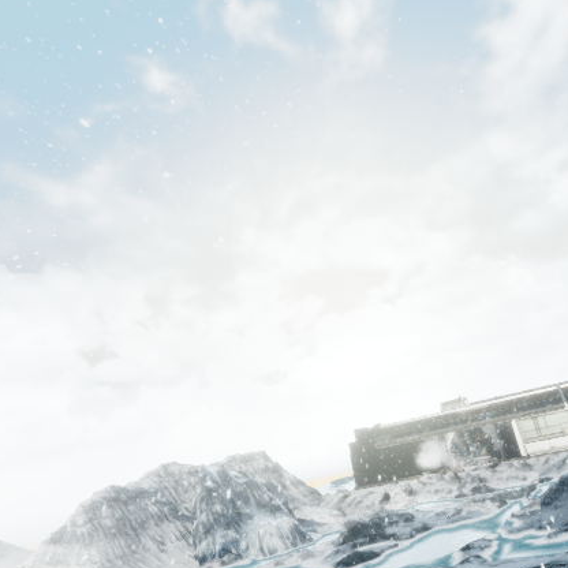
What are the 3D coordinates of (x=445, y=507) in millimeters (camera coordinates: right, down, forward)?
(9705, 13446, 24168)

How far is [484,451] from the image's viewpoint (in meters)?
38.1

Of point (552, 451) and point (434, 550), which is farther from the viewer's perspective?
point (552, 451)

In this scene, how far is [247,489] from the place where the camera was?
3035cm

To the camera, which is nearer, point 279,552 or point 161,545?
point 279,552

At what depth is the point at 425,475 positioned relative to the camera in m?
32.6

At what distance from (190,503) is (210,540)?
533 centimetres

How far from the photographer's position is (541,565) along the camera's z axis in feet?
33.2

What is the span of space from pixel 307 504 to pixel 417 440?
1020cm

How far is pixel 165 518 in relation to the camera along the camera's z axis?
89.5ft

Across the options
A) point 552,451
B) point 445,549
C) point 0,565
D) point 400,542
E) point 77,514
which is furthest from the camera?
point 0,565

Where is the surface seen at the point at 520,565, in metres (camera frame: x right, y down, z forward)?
(6.90, 8.27, 11.41)

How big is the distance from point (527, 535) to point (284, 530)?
44.0 feet

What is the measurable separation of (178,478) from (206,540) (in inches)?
285

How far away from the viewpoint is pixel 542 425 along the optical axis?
2991 centimetres

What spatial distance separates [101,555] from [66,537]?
208 cm

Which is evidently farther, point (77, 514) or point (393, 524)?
point (77, 514)

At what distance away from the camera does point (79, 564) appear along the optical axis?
72.6ft

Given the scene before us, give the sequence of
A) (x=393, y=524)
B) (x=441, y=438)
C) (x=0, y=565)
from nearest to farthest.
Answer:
(x=393, y=524) < (x=441, y=438) < (x=0, y=565)

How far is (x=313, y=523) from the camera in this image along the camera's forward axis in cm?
2824

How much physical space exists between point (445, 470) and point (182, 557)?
19.8m

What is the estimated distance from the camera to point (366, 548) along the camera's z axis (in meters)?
19.3

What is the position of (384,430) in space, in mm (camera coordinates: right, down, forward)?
(9505, 13881, 38770)
